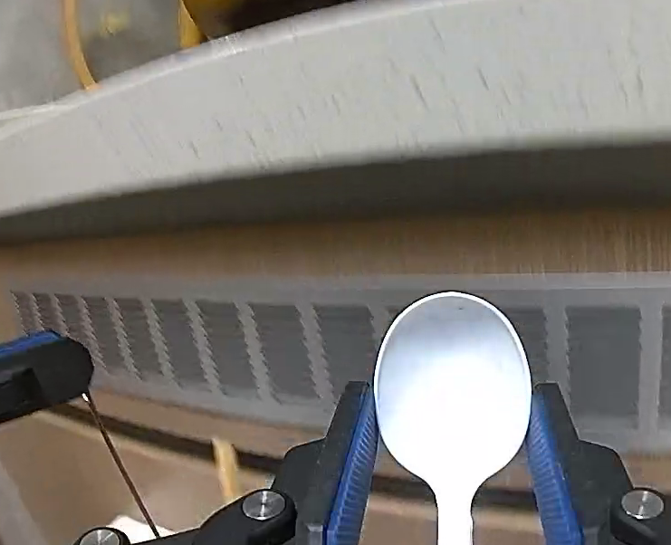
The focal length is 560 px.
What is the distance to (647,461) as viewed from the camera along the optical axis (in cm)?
20.2

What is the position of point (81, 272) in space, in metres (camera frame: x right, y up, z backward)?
(-0.170, -0.001, -0.344)

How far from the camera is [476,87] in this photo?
16.9cm

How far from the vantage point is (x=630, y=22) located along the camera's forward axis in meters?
0.139

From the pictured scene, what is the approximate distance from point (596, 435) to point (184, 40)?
63.7 cm

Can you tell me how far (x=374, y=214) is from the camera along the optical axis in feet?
0.750

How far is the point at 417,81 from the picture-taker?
0.178 meters

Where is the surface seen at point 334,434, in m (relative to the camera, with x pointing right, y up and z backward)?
(-0.001, -0.031, -0.105)

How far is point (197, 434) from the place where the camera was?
335mm

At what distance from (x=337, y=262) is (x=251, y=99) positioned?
80 millimetres

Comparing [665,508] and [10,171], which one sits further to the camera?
[10,171]

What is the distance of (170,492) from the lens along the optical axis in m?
0.386

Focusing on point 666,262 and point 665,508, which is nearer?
point 665,508

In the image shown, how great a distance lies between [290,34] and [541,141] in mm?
101

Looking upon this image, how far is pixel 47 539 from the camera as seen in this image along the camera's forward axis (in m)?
0.604

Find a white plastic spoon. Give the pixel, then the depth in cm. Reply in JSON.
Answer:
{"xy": [457, 455], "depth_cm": 11.5}

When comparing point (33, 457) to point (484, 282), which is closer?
point (484, 282)

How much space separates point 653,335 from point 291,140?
158mm
